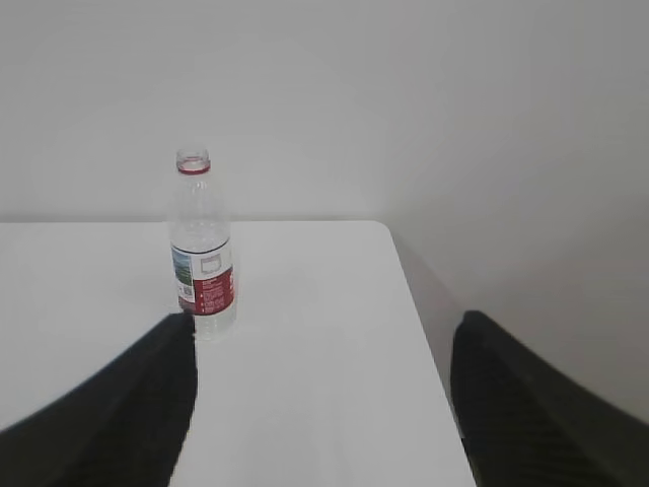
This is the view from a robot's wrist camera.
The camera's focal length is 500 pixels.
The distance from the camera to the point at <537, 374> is 9 centimeters.
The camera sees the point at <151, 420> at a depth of 9 centimeters.
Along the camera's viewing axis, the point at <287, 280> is 66 centimeters out.
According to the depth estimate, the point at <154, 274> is 66 centimeters from the camera.
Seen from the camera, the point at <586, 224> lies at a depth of 83 centimeters.
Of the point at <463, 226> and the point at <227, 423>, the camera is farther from the point at <463, 226>.
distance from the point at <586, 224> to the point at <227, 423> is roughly 66 centimeters
